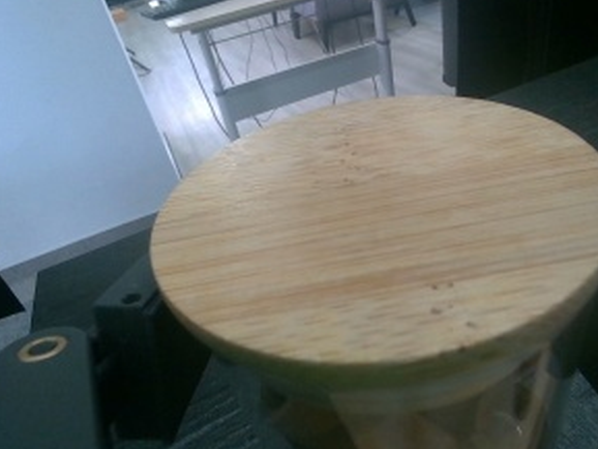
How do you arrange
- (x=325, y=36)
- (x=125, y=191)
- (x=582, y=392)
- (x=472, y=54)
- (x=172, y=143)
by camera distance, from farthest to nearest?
(x=325, y=36)
(x=172, y=143)
(x=125, y=191)
(x=472, y=54)
(x=582, y=392)

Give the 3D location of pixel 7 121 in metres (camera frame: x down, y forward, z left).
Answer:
(-0.313, 1.427, 0.874)

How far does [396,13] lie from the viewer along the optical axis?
144.79 inches

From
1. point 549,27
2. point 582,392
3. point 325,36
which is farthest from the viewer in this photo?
point 325,36

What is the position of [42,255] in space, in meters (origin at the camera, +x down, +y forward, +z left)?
(0.108, 1.659, 0.893)

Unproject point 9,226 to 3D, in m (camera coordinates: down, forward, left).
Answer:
(0.006, 1.574, 0.953)

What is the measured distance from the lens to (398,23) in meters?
3.592

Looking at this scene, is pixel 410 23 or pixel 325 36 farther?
pixel 410 23

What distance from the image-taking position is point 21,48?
1.357m

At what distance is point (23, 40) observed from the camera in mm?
1350

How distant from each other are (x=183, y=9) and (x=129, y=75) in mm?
287

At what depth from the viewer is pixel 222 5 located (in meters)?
1.400

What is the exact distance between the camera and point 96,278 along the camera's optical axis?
20.6 cm

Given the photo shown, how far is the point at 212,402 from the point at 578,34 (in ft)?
5.073

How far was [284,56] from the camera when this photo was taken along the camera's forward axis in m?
2.931

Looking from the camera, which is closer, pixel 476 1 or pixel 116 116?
pixel 476 1

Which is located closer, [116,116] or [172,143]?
[116,116]

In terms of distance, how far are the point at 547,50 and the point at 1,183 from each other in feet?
5.839

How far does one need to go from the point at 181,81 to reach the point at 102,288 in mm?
3463

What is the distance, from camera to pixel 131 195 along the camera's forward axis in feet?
5.606

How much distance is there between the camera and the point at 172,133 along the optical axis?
2.634 metres

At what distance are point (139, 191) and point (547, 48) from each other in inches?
58.62

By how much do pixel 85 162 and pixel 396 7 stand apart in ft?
9.942
